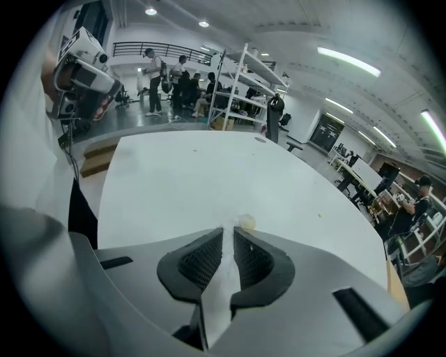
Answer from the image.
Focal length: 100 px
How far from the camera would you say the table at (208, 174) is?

7.6 inches.

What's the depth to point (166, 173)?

6.6 inches.

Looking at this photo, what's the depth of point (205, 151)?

10.0 inches.

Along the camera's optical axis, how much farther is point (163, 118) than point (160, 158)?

71.7 inches.

